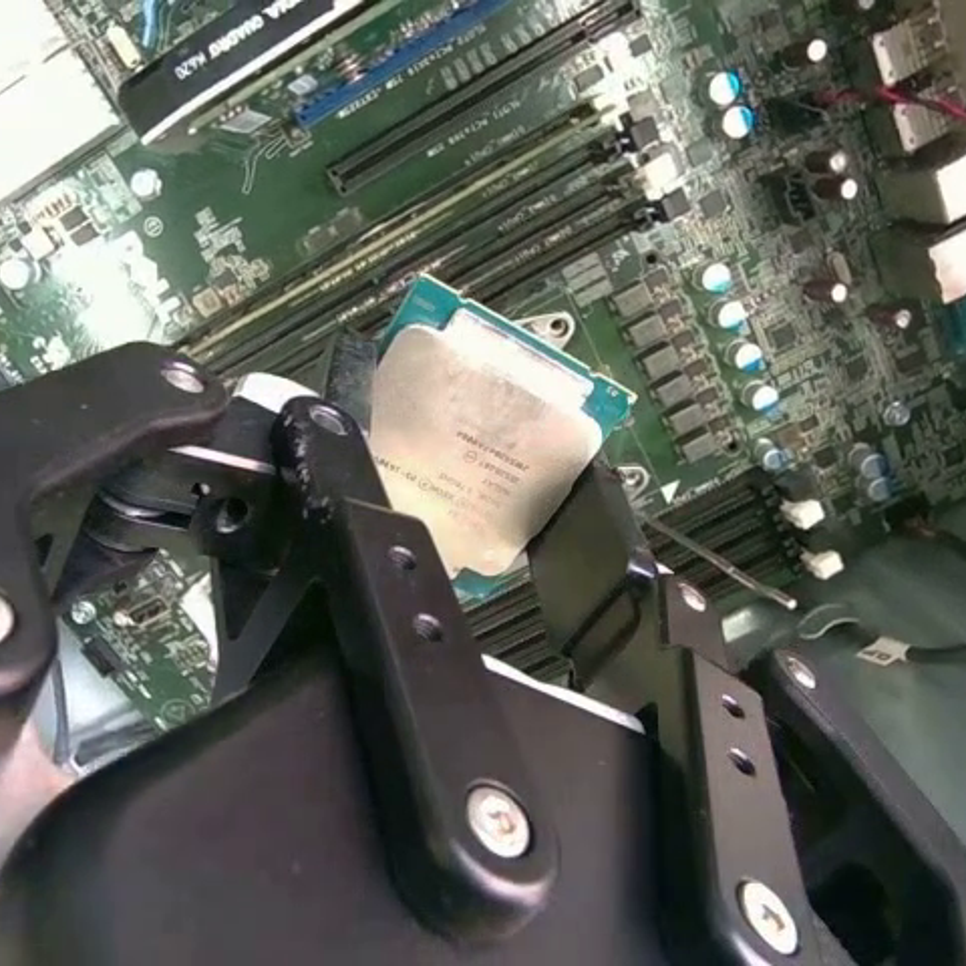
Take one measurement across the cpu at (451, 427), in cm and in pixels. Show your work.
Real size ≈ 4.1 cm
Edges: (374, 380), (565, 497)
Size in the image = √((565 − 374)² + (497 − 380)²) = 224 px
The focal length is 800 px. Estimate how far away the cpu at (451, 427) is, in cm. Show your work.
Distance = focal length × real size ÷ size in the image = 800 × 4.1 ÷ 224 = 14.6 cm
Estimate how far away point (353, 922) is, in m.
0.057
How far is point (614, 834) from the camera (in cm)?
7.6
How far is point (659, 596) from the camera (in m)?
0.119
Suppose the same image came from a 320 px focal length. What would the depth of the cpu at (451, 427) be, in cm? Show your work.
Distance = focal length × real size ÷ size in the image = 320 × 4.1 ÷ 224 = 5.9 cm
